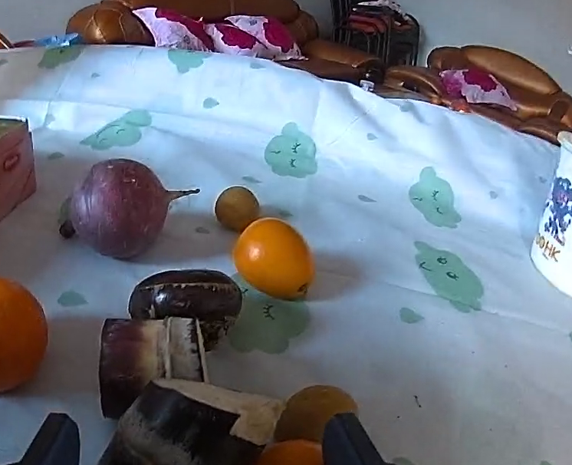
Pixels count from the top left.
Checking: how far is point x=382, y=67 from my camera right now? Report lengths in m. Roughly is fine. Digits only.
3.51
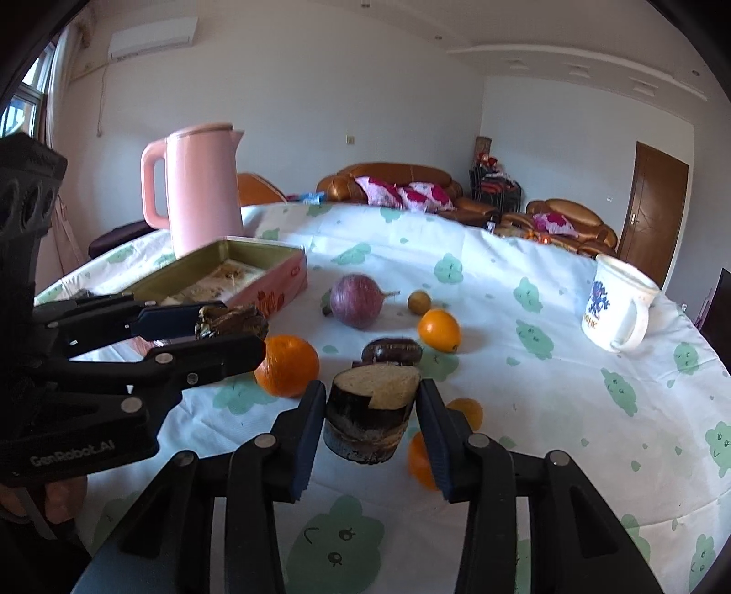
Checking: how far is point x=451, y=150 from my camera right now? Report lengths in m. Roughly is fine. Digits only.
3.47
